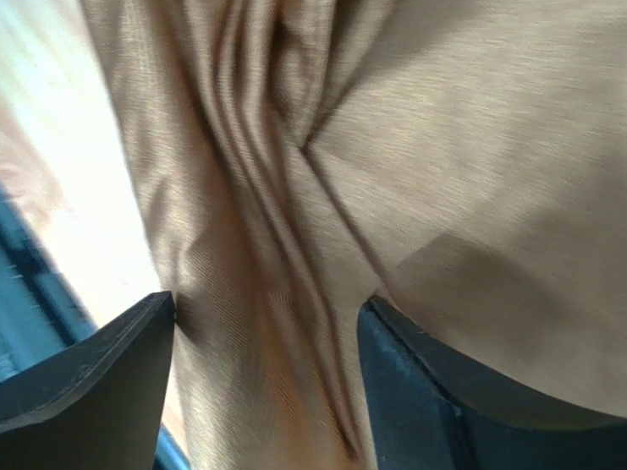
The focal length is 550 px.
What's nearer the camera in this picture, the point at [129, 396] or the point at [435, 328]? point at [129, 396]
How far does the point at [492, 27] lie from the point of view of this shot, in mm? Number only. 117
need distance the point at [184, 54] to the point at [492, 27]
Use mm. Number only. 80
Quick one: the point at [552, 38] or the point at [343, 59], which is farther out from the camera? point at [343, 59]
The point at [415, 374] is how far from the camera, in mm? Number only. 92
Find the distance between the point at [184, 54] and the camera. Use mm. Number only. 148
